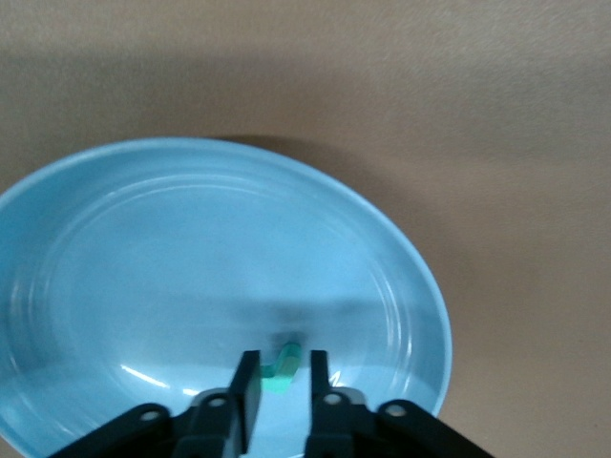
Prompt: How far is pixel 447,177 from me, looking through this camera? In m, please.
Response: I'd say 0.143 m.

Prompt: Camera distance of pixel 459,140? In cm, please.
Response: The camera is 13.7 cm from pixel 459,140.

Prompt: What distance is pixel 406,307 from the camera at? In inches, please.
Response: 6.1 in or so.

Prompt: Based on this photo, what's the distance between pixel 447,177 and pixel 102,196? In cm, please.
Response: I get 13.1 cm.

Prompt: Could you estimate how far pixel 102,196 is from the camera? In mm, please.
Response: The camera is 138 mm from pixel 102,196.

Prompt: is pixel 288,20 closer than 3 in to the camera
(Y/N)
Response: N

